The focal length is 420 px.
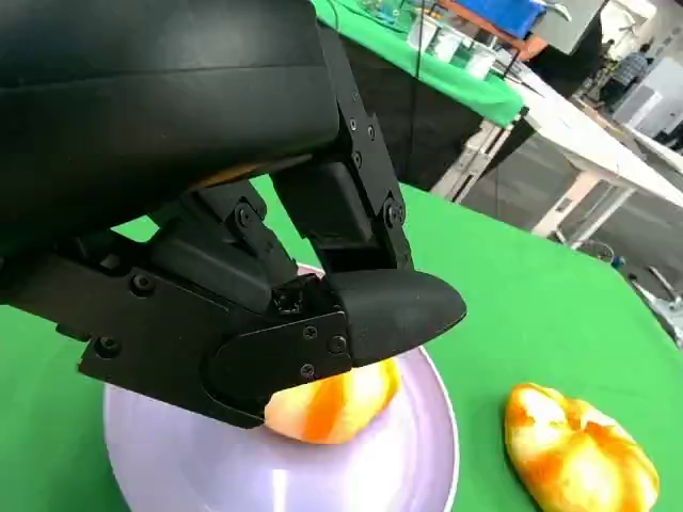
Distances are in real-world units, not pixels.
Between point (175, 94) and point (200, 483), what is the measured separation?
19.6 cm

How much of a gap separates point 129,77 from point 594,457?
0.309 meters

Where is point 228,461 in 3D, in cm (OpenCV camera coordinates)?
(-6.0, 10.3, 21.1)

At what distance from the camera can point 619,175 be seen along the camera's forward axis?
43.88 inches

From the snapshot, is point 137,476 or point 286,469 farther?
point 286,469

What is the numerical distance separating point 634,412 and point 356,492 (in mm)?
311

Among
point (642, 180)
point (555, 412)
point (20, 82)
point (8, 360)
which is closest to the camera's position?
point (20, 82)

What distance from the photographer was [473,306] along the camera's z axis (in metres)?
0.410

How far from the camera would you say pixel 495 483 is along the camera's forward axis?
26.9cm

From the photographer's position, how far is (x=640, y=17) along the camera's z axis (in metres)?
4.194

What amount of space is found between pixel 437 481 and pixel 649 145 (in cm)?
257.2

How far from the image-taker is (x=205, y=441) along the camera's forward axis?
21.2 cm

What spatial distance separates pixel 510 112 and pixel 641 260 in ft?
8.905

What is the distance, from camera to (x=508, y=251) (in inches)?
21.11

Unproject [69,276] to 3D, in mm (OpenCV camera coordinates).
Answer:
(-49, 3, 74)

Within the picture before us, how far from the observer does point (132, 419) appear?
0.192 m

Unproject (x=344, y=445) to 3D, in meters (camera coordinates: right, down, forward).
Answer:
(-0.002, 0.109, 0.243)

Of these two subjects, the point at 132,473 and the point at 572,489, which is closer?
the point at 132,473

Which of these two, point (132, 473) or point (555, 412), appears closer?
point (132, 473)

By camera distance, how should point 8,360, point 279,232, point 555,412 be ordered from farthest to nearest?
point 279,232 → point 555,412 → point 8,360

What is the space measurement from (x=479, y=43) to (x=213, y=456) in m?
1.005

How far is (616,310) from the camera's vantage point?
534mm

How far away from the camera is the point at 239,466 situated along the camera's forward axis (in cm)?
21.1
